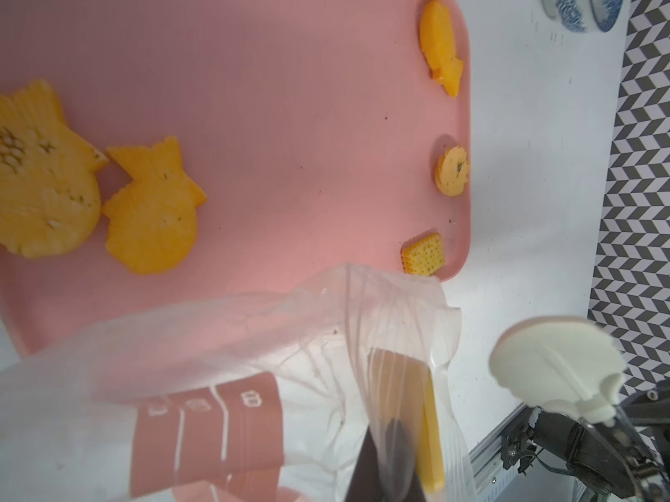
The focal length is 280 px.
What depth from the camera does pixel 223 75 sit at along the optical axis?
170mm

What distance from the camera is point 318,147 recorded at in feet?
0.662

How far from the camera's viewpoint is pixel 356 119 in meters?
0.214

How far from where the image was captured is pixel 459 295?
1.010 ft

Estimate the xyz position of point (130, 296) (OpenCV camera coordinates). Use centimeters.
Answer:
(-10.4, 2.3, 15.9)

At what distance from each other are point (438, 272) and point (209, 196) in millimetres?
209

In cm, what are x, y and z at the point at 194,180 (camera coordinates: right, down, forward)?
(-7.5, -3.5, 16.8)

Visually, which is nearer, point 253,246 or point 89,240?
point 89,240

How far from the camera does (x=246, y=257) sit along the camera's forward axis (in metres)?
0.186

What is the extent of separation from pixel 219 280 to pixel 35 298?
7.3cm

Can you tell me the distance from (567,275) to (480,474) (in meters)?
0.354

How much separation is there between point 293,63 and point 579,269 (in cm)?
59.9

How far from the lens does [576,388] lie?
0.109 metres

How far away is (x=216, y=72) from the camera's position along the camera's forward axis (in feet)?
0.552

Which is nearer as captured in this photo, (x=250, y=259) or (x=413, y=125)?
(x=250, y=259)

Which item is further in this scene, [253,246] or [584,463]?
[584,463]

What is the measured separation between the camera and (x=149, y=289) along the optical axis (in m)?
0.163

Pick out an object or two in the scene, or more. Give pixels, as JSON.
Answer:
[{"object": "clear bag", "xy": [250, 347]}]
